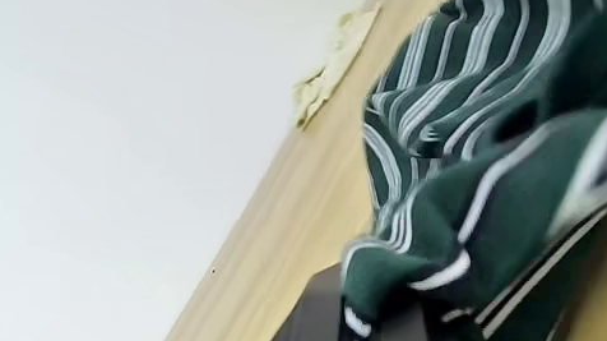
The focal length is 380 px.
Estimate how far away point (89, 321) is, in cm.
59.7
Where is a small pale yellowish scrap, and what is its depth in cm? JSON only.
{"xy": [334, 60], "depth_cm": 56.6}
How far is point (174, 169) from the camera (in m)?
0.618
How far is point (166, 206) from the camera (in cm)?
62.2
